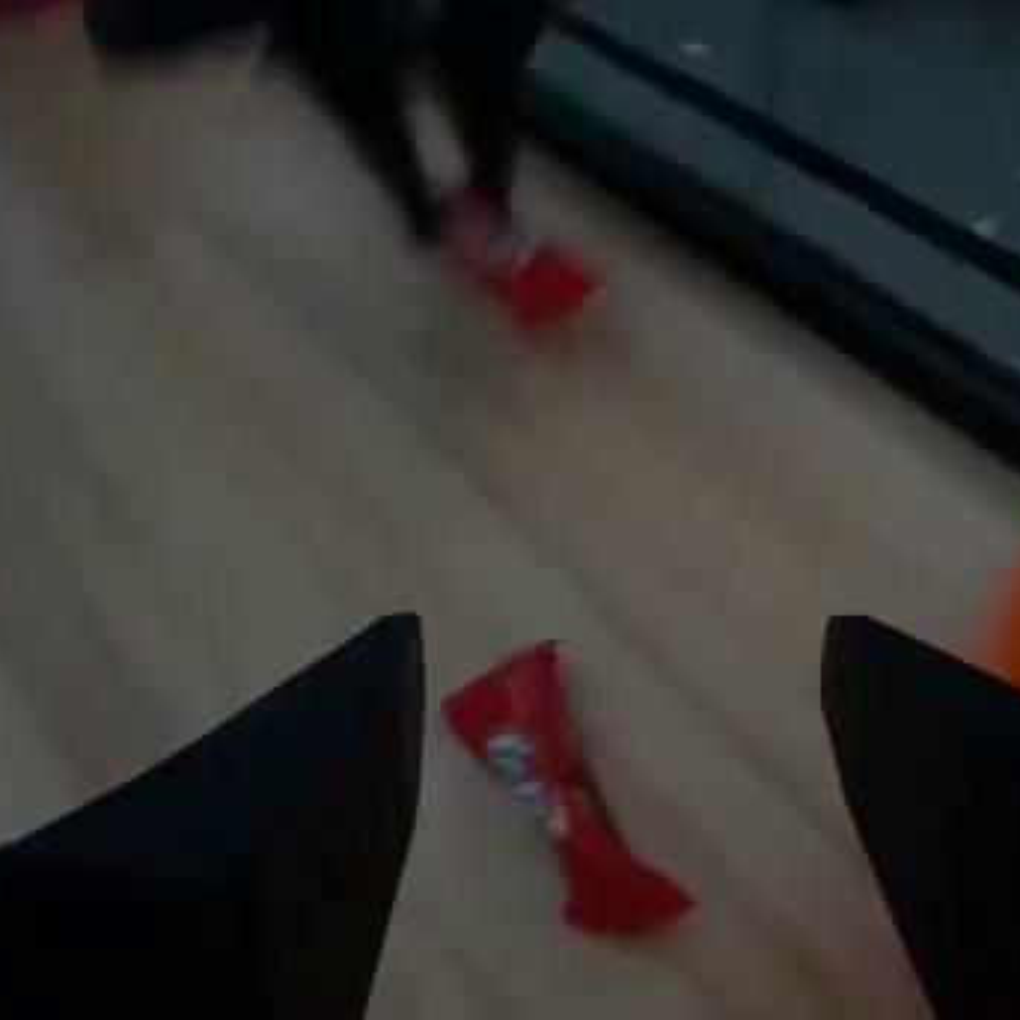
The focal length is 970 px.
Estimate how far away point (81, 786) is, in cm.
26.8
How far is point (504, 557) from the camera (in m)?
0.302
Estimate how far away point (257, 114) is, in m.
0.456
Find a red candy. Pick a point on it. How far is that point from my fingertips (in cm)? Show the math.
Where the fingertips would meet: pixel (640, 658), depth ≈ 10.9 cm
Red candy: pixel (507, 712), depth ≈ 25.5 cm
Ahead = object depth − fingertip depth = 25.5 − 10.9 = 14.6 cm
Right of the fingertips ≈ -2.1 cm
Down from the fingertips ≈ 3.9 cm
Total distance = √(ahead² + right² + down²) = √(14.6² + (-2.1)² + 3.9²) = 15.3 cm
